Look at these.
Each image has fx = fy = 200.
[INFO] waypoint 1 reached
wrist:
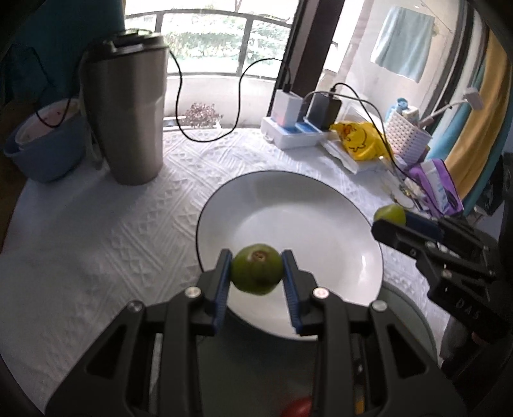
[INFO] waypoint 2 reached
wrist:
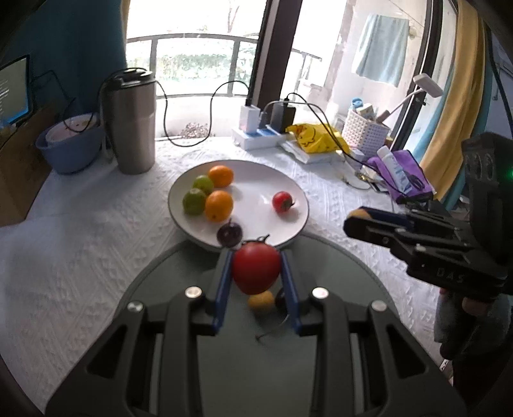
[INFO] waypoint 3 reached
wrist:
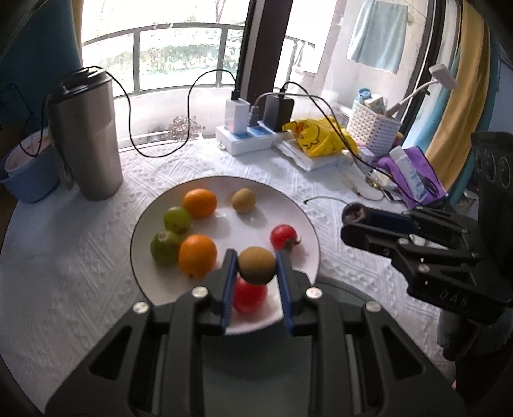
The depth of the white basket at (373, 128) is 13.1 inches.
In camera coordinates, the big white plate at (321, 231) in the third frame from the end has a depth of 7.9 inches.
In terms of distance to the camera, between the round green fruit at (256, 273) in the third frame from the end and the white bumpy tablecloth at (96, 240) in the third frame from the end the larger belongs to the white bumpy tablecloth.
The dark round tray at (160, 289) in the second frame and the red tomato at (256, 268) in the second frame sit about 4.6 inches from each other.
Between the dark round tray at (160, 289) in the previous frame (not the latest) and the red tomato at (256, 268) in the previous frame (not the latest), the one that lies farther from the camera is the dark round tray.
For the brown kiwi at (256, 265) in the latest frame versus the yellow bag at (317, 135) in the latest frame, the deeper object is the yellow bag.
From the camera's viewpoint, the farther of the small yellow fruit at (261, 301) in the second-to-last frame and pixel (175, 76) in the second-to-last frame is pixel (175, 76) in the second-to-last frame.
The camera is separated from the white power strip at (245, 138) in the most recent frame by 12.5 inches.
